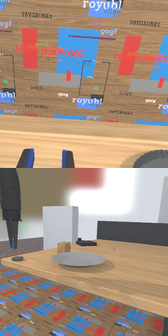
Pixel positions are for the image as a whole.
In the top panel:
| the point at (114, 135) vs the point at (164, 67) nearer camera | the point at (114, 135) |
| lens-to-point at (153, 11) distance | 0.784 meters |
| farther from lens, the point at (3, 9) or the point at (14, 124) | the point at (3, 9) |
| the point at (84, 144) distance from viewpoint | 0.215 meters |
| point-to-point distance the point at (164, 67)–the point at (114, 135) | 0.721 meters |
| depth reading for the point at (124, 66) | 0.863 meters |
